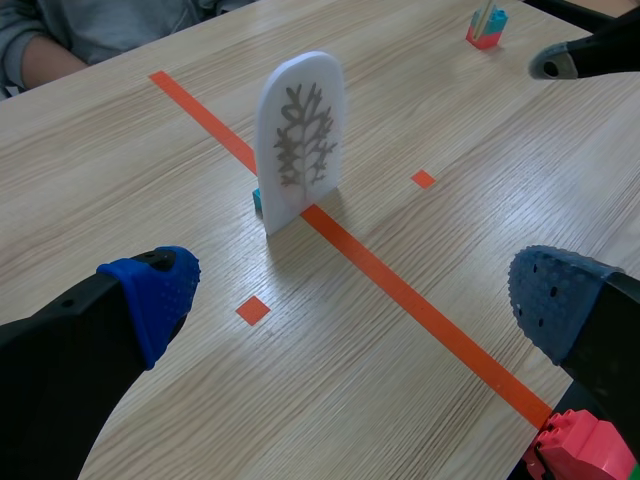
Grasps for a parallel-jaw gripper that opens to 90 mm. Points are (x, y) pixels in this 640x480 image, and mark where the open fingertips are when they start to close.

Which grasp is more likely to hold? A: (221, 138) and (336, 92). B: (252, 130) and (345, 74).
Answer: B

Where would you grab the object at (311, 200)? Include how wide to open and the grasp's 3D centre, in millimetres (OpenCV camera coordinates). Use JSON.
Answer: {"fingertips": [[244, 123], [350, 78]], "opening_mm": 89, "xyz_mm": [-16, -104, 272]}

